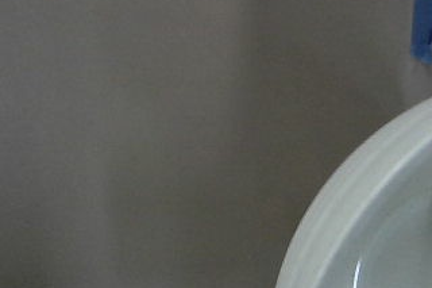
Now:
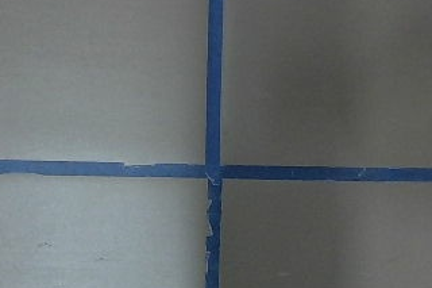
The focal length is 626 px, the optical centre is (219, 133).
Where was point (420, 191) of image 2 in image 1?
out of view
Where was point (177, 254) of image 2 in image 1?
out of view
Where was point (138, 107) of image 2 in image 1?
out of view
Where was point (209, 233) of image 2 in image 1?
out of view
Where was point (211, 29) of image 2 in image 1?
out of view
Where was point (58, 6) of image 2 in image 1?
out of view
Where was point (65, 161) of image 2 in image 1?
out of view
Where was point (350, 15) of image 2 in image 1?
out of view
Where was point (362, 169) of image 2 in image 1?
out of view
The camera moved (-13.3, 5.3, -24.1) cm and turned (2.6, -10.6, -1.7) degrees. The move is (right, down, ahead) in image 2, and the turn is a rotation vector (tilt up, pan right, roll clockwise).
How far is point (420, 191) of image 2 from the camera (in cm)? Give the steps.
In image 1: out of view, so can't triangulate
Estimated depth ≈ 44.8 cm
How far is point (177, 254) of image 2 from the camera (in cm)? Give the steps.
In image 1: out of view, so can't triangulate
Estimated depth ≈ 44.8 cm
